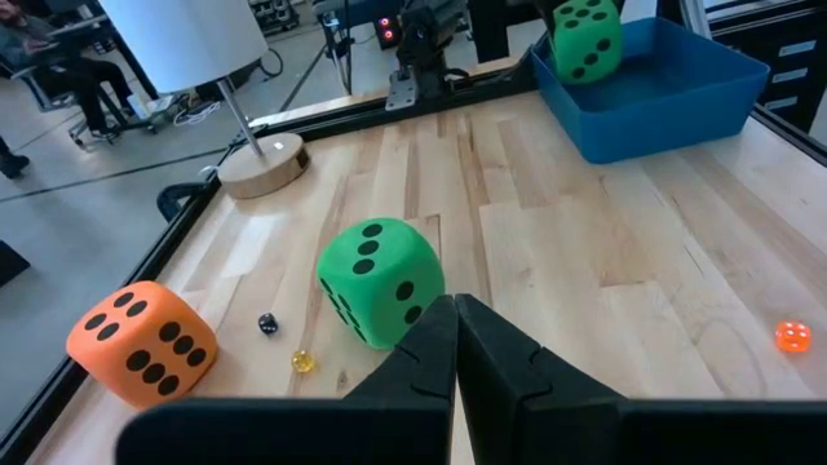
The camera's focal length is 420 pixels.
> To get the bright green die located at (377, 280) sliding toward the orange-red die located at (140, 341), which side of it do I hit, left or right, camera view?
right
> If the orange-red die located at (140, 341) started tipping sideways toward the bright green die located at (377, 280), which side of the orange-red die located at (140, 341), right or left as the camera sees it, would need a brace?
right
